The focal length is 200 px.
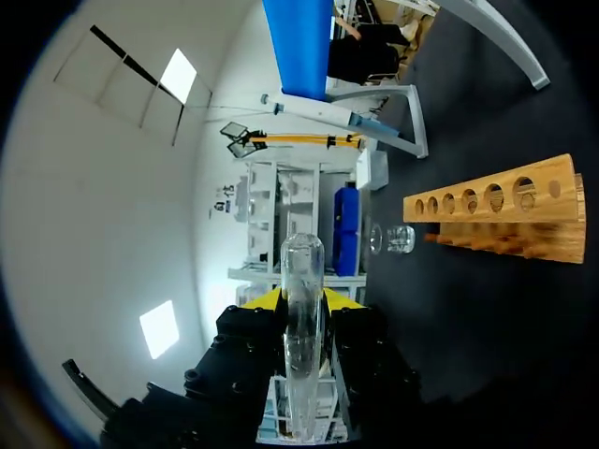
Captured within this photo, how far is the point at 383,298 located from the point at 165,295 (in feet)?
7.984

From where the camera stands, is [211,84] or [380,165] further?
[211,84]

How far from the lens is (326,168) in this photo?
7.612 ft

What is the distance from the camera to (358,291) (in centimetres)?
210.2

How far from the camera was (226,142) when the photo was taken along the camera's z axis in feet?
8.028

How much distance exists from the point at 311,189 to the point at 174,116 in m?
1.907

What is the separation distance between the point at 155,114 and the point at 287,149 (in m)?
1.686

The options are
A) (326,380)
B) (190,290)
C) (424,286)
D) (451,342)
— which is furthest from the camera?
(190,290)

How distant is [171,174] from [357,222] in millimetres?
2167

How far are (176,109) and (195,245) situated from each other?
184.5 centimetres

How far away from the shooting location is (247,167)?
2.424 m

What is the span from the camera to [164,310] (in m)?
1.705

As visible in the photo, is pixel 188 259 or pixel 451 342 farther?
pixel 188 259

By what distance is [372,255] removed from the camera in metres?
0.645

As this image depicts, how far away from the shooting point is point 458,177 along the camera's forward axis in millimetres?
221

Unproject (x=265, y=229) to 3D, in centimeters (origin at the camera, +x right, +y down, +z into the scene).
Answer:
(-39.5, 11.5, 202.3)

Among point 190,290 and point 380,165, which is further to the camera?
point 190,290

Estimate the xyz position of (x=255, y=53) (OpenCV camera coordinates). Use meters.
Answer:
(-0.818, -2.837, 2.448)

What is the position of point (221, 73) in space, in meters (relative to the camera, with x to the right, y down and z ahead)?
(-1.397, -2.469, 2.476)

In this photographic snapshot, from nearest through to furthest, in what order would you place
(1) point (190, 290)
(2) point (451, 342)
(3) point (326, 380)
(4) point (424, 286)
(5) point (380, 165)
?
1. (2) point (451, 342)
2. (4) point (424, 286)
3. (5) point (380, 165)
4. (3) point (326, 380)
5. (1) point (190, 290)

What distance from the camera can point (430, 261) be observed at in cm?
29.5

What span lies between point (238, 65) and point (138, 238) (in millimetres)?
2998

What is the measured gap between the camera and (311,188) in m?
1.864
